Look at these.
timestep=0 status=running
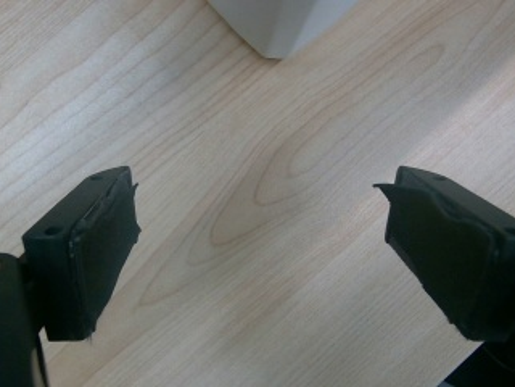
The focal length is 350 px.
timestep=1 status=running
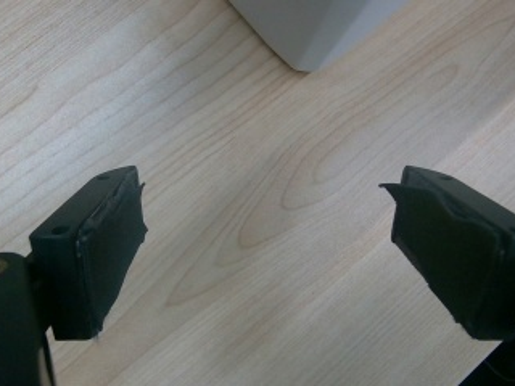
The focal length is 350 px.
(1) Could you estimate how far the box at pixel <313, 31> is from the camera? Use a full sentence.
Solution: The photo places the box at pixel <313, 31> at a depth of 147 millimetres.
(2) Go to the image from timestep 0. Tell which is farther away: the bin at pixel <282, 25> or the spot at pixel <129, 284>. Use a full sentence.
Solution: From the camera's viewpoint, the farther of the bin at pixel <282, 25> and the spot at pixel <129, 284> is the spot at pixel <129, 284>.
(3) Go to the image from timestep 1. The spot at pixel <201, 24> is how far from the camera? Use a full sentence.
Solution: As far as I can tell, the spot at pixel <201, 24> is 185 millimetres from the camera.
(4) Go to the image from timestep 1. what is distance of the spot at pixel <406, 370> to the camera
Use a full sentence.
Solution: As far as I can tell, the spot at pixel <406, 370> is 189 millimetres from the camera.
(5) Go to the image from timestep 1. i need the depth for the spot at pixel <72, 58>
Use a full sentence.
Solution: Looking through the camera, the spot at pixel <72, 58> is about 176 millimetres away.
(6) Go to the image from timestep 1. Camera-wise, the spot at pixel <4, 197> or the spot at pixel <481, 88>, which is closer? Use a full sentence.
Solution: Checking the spot at pixel <4, 197> against the spot at pixel <481, 88>, the one with less depth is the spot at pixel <4, 197>.
